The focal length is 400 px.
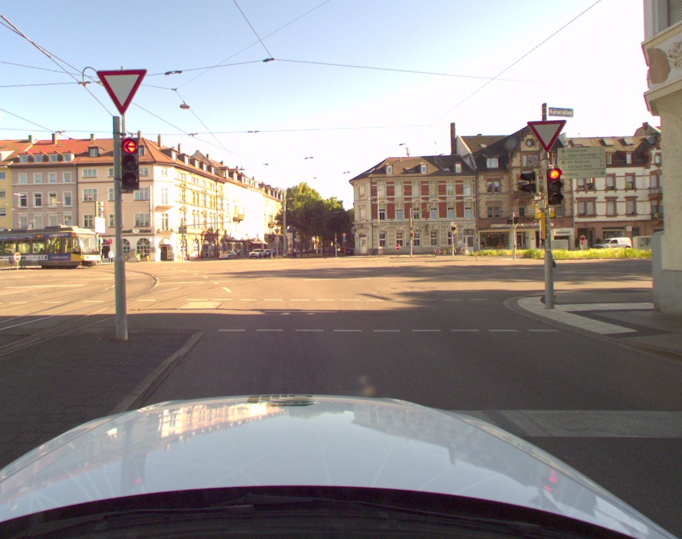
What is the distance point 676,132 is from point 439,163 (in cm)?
5666

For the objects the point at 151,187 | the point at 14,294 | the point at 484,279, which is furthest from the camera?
the point at 151,187

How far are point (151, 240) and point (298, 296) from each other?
50.2m

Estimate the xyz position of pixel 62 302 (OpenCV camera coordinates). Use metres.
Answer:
(-7.55, 0.92, 9.74)

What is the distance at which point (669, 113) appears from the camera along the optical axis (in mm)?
8370

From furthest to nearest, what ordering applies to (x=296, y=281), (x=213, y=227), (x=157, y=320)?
(x=213, y=227)
(x=296, y=281)
(x=157, y=320)

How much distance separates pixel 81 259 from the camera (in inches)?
1105

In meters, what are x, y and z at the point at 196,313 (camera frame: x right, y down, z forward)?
(-3.14, 0.95, 8.25)

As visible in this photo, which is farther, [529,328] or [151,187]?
[151,187]

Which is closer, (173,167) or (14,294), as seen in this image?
(14,294)

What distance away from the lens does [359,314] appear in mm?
8840

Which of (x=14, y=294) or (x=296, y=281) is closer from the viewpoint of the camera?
(x=14, y=294)

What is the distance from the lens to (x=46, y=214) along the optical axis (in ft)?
169

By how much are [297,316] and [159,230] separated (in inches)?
2083

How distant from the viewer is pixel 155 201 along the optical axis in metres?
53.6

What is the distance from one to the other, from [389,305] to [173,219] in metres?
53.1

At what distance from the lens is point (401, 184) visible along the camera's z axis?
59.2 meters

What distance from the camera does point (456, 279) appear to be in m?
17.1

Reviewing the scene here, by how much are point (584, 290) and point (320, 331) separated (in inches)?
370

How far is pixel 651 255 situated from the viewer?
8.86 metres

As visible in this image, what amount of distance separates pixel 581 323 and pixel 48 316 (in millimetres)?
10674

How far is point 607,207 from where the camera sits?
6376cm

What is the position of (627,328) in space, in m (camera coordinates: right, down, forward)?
(4.72, 0.95, 7.74)
